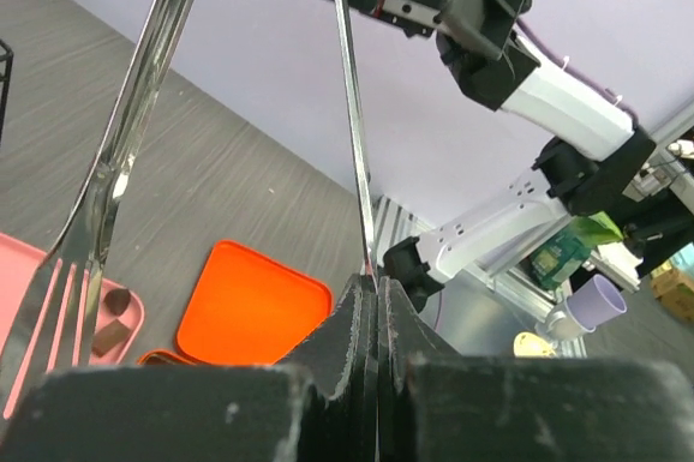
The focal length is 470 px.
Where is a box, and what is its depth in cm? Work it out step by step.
Pixel: (678, 293)
Opposite edges: (671, 311), (693, 281)
Size in the image = √((693 - 671)² + (311 - 281)²) = 37 px
Actual size ≈ 32.3 cm
Distance from the camera = focal length × actual size / size in the image = 470 × 32.3 / 37 = 410.3 cm
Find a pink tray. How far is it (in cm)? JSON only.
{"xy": [19, 257], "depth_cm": 48.0}
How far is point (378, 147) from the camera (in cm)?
91.4
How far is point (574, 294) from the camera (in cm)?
95.7
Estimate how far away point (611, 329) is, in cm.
309.1
